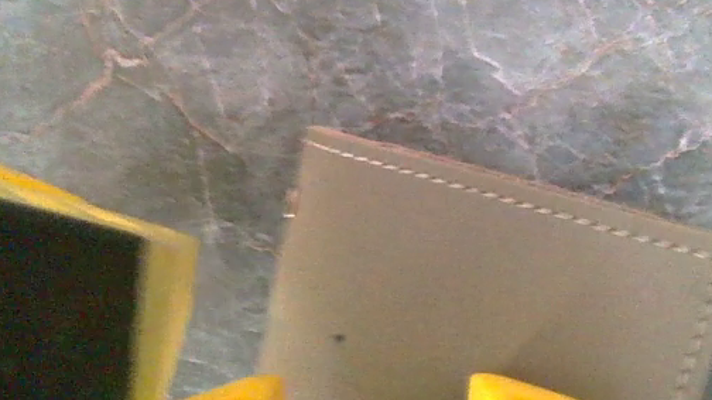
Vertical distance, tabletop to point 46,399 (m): 0.06
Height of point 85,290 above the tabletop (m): 0.06
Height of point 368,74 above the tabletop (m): 0.00
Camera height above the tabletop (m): 0.11
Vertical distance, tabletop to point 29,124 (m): 0.00
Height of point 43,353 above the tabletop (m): 0.06
